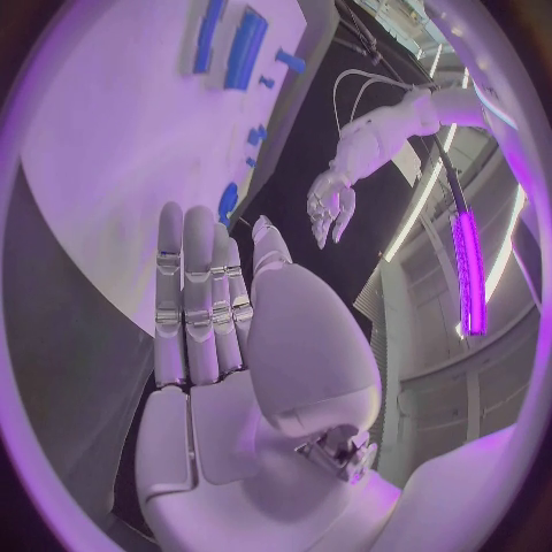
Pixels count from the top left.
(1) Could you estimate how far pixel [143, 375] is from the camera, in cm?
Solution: Depth: 21.0 centimeters.
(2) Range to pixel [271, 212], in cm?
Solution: Maybe 99.9 centimeters.
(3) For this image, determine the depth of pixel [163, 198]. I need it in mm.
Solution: About 120 millimeters.
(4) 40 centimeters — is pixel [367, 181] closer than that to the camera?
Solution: Nope.
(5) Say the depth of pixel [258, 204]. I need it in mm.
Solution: 983 millimeters.
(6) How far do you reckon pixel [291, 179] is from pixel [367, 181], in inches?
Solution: I get 20.4 inches.
